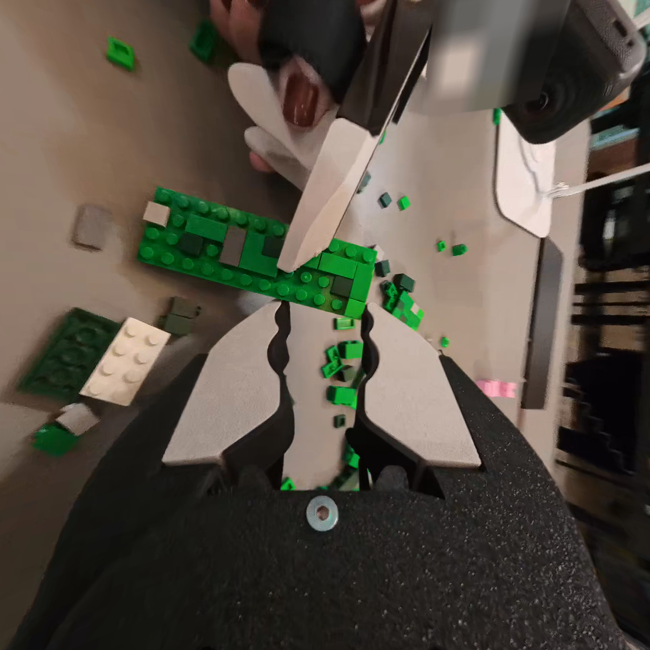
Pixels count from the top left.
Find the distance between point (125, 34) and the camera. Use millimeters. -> 112 millimeters
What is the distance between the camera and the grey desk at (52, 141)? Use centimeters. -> 10 centimeters
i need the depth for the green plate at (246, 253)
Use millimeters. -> 114 millimeters
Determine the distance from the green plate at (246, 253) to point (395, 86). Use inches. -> 3 inches
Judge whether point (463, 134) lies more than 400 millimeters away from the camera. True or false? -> False
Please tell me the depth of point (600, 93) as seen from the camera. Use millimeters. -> 114 millimeters
